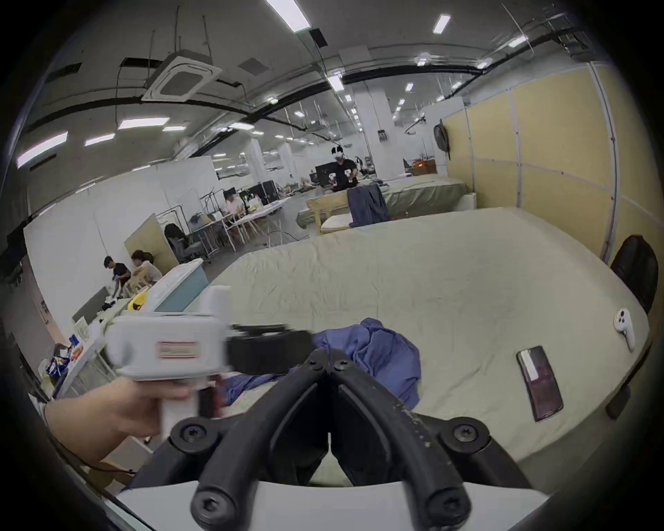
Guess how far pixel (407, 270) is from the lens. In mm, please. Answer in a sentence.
The camera is 658 mm from pixel (407, 270).
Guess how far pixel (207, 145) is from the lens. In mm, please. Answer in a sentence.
The camera is 5787 mm from pixel (207, 145).
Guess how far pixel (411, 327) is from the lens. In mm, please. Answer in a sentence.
The camera is 445 mm from pixel (411, 327).
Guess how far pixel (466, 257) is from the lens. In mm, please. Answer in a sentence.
The camera is 606 mm from pixel (466, 257).
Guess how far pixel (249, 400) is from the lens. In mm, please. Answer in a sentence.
The camera is 362 mm from pixel (249, 400).
